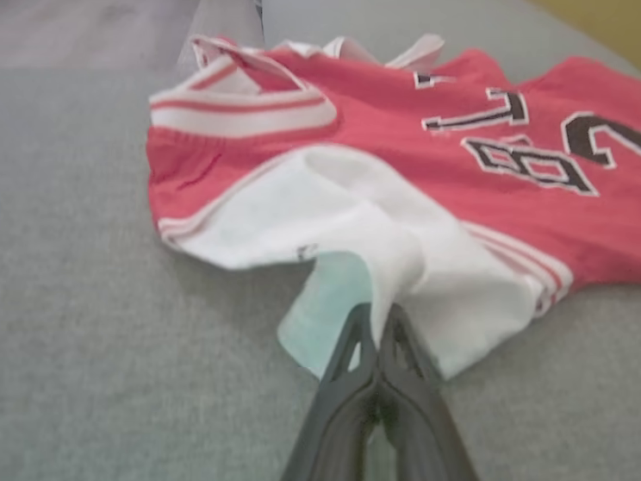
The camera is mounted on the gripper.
Q: Give me the depth of the spot at pixel (224, 309). (in cm)
A: 13.4 cm
Q: Please report the distance between the lens and the spot at pixel (466, 291). (in cm)
A: 11.6 cm
Q: Could you estimate how far the spot at pixel (490, 277) is from the camera, in cm?
A: 11.6 cm
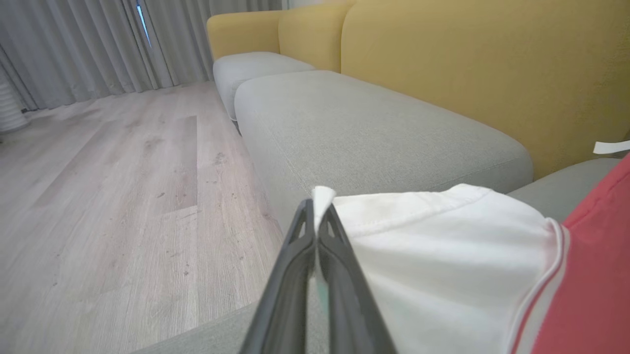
Q: Give me the depth of the spot at pixel (256, 13). (in cm)
A: 210.4 cm
Q: Please report the distance between the lens and the spot at pixel (262, 81). (in cm)
A: 107.6 cm
Q: Could you estimate how far the spot at pixel (304, 98) is from the camera, in cm?
A: 79.4 cm
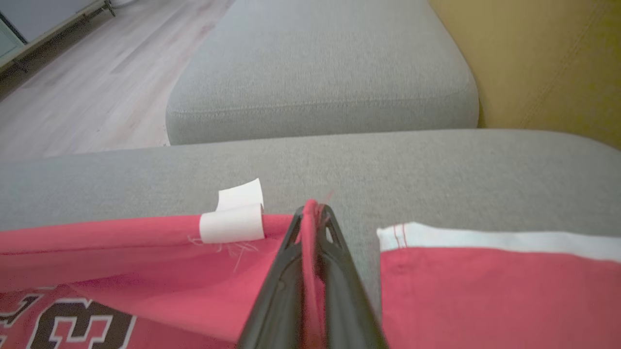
Q: Give me the depth of the spot at pixel (361, 160). (in cm)
A: 24.1 cm
Q: Please report the distance between the lens and the spot at pixel (205, 21). (in cm)
A: 163.2 cm
Q: Could you estimate how far the spot at pixel (494, 130) is from the camera, in cm?
A: 27.6 cm
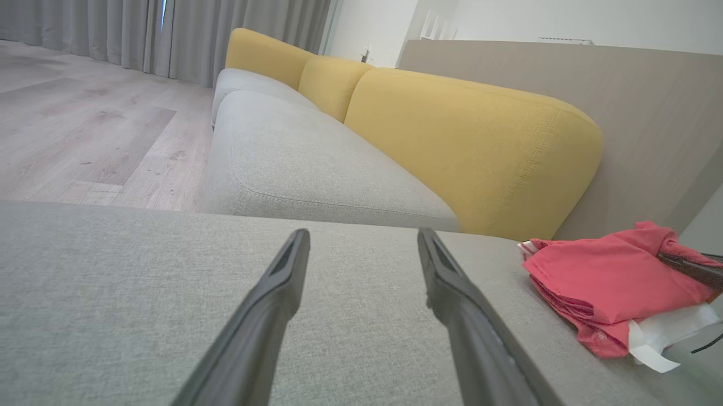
Q: Give me the depth of the spot at pixel (174, 270). (in cm)
A: 18.9 cm
Q: Please report the distance between the lens and the spot at pixel (344, 274). (in cm)
A: 24.4 cm
Q: Could you estimate how far the spot at pixel (523, 220) is from the camera, in cm?
A: 69.2 cm
